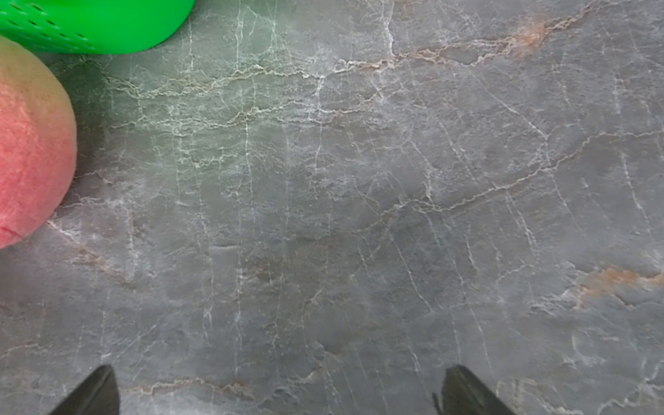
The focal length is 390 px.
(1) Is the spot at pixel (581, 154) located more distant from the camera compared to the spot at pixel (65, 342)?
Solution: Yep.
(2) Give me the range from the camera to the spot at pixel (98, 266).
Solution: 154 mm.
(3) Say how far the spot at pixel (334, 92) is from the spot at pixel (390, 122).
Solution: 27 mm.
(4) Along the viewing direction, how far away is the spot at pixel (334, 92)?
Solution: 173 mm.
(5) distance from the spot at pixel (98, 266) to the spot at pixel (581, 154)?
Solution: 206 mm.
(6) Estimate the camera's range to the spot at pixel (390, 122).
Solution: 173 mm.
